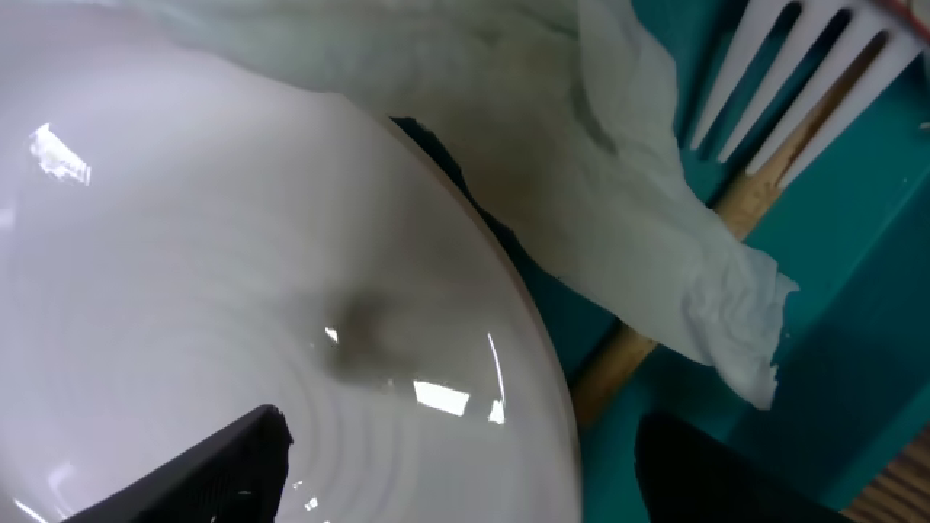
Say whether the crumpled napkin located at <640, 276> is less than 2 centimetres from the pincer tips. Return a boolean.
false
